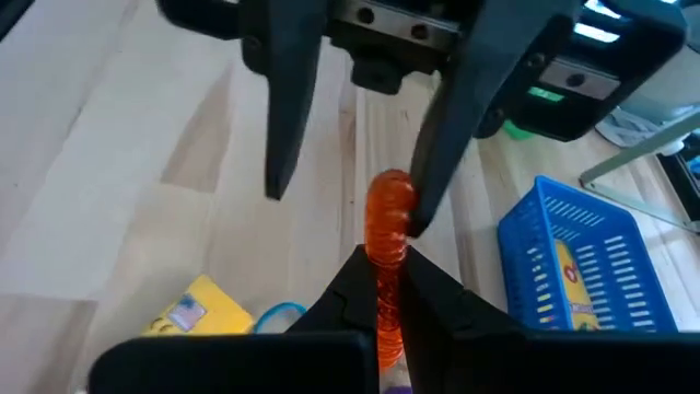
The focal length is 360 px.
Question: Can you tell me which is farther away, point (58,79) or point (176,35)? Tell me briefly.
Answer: Point (176,35) lies farther out.

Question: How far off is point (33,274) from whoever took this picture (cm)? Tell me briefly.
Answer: About 16.2 cm.

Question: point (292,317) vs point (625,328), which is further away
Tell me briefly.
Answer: Point (625,328) is the farther one.

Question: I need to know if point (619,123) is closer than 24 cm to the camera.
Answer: No.

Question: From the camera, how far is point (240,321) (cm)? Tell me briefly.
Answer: 17.7 cm.

